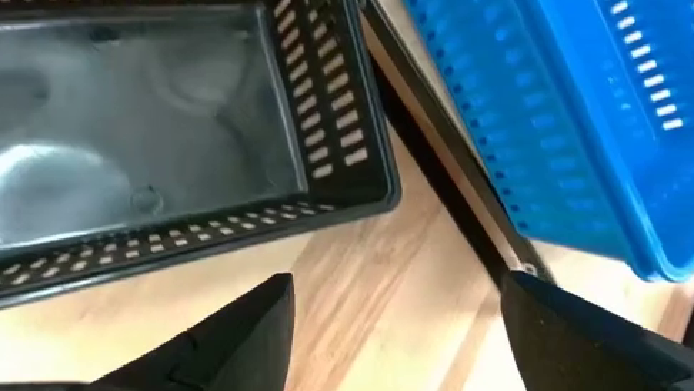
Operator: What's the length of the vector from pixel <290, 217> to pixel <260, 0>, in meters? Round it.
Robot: 0.10 metres
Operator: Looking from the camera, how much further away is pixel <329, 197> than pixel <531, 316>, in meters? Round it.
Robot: 0.09 metres
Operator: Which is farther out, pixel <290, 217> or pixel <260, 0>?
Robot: pixel <260, 0>
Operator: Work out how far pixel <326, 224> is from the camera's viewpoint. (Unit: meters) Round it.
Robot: 0.14 metres
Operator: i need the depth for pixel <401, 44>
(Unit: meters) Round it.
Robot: 0.18 metres
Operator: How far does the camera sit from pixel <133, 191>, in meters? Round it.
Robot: 0.17 metres
